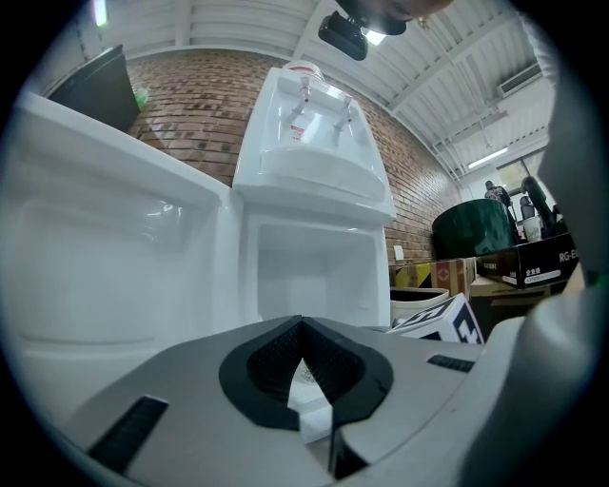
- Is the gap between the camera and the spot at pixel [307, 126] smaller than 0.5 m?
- Yes.
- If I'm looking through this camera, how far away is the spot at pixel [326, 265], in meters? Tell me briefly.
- It's roughly 0.400 m from the lens.
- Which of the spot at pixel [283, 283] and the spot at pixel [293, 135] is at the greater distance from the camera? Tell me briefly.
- The spot at pixel [283, 283] sits farther back.
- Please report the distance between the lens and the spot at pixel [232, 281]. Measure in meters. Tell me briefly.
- 0.144 m, roughly.
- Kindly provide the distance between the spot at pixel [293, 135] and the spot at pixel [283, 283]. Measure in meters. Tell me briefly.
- My estimate is 0.339 m.
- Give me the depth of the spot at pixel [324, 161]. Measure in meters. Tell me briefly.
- The camera is 0.173 m from the spot at pixel [324, 161].
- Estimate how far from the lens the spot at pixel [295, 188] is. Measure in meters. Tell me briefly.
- Looks like 0.173 m.
